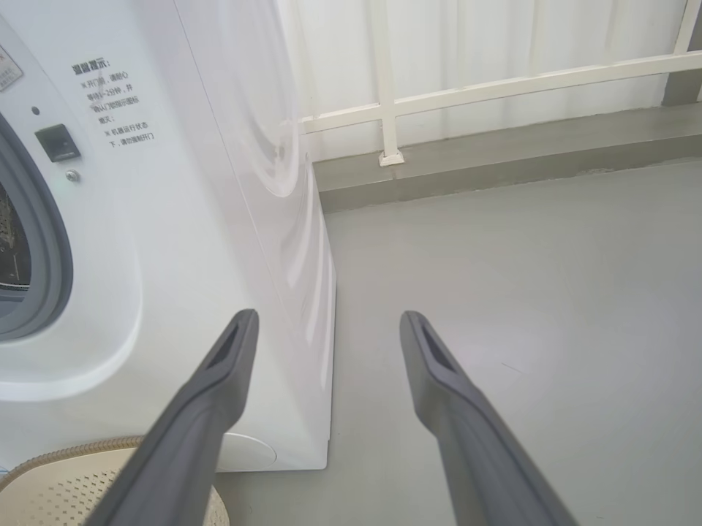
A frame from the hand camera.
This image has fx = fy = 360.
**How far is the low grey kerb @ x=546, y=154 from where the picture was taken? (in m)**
approximately 0.976 m

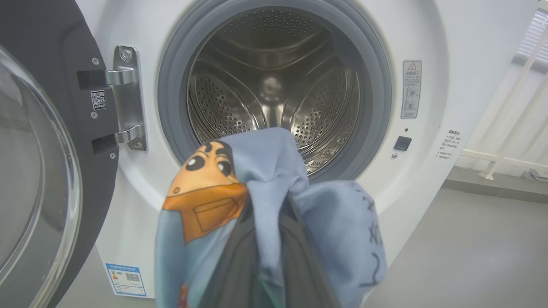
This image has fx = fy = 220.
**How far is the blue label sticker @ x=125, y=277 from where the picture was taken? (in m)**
approximately 0.428 m

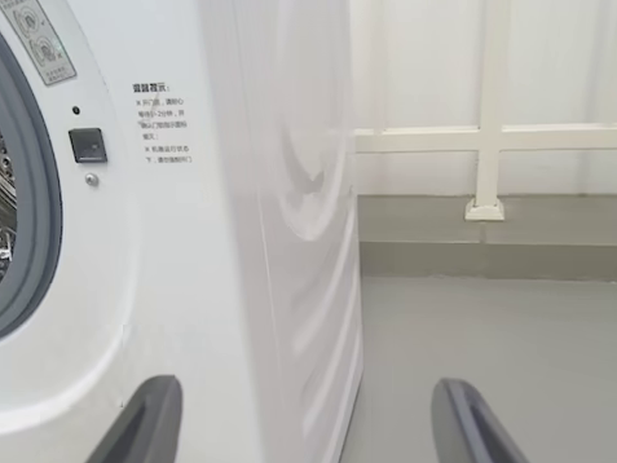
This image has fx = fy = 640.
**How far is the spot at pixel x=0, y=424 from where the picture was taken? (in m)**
approximately 0.515 m

